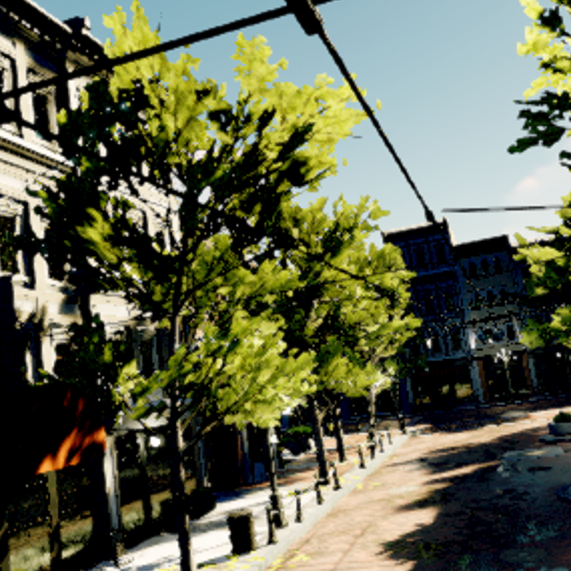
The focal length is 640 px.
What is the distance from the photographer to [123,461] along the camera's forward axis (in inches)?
693

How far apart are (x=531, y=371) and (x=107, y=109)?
41.3 metres

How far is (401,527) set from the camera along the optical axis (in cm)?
1526

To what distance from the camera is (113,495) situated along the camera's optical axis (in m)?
16.8

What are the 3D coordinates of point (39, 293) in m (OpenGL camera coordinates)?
(-5.88, -0.20, -15.93)

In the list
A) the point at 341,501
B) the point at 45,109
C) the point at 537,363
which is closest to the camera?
the point at 45,109

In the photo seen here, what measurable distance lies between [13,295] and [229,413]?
512 cm

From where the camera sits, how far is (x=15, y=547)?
46.2 feet

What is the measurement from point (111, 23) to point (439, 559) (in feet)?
41.5

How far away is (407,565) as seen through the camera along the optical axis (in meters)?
12.3

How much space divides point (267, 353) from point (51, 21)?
10.7m

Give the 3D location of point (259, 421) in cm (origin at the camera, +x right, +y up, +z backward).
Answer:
(-55, -317, -1494)

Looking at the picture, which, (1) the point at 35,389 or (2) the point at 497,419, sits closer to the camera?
(1) the point at 35,389

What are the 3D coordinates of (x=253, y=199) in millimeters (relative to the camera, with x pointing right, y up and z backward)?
(-634, 1837, -13826)

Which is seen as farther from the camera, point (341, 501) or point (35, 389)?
point (341, 501)

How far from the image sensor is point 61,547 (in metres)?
15.2

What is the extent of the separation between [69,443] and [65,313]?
7.27 meters

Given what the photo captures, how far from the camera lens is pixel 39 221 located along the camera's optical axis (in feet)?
53.8

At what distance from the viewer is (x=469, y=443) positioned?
27.5 meters

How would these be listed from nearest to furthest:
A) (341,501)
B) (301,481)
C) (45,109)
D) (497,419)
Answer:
(45,109) → (341,501) → (301,481) → (497,419)

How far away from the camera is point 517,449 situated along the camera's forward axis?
23.9 m

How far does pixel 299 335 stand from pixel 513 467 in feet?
27.0

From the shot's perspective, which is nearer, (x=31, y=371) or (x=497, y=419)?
(x=31, y=371)
